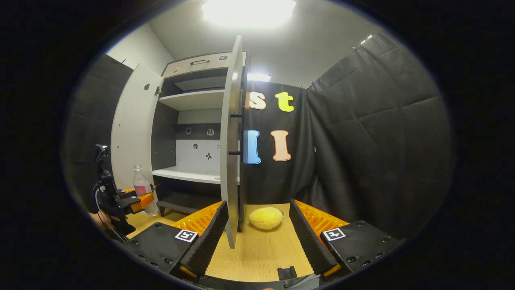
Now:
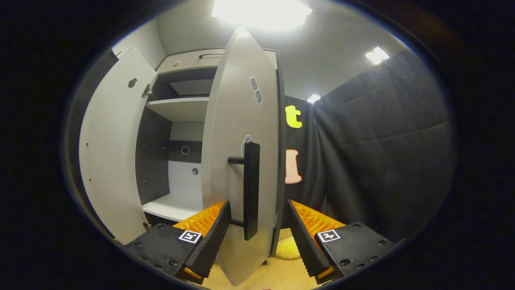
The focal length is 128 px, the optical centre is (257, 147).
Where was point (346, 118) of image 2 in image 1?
[331, 100]
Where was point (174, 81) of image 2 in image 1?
[177, 82]
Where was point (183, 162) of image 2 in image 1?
[187, 140]
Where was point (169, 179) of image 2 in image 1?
[176, 153]
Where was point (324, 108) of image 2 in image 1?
[314, 92]
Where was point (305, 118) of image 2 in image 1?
[297, 102]
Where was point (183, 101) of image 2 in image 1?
[183, 95]
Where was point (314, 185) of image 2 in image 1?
[305, 163]
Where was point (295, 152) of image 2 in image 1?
[285, 133]
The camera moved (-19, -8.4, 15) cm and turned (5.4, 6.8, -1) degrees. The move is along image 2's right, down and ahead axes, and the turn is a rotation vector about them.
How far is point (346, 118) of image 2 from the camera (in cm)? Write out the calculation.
In image 1: (331, 100)
Lens distortion: too large to triangulate
Depth: about 78.9 cm
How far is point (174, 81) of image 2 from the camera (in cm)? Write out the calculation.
In image 1: (177, 82)
Lens distortion: too large to triangulate
Depth: about 42.9 cm
